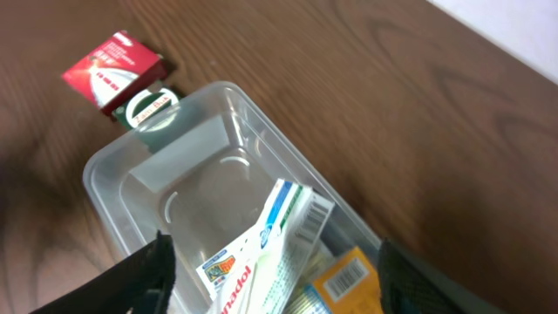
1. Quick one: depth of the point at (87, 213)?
Approximately 28.1cm.
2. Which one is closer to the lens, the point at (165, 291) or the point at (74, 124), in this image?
The point at (165, 291).
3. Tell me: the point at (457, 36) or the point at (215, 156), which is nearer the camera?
The point at (215, 156).
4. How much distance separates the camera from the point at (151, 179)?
Approximately 25.8cm.
